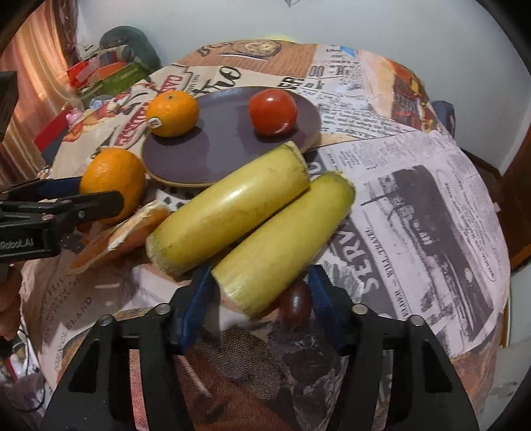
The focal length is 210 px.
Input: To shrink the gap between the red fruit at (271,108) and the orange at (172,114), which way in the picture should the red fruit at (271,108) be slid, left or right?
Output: Left
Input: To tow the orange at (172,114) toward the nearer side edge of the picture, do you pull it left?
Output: Yes
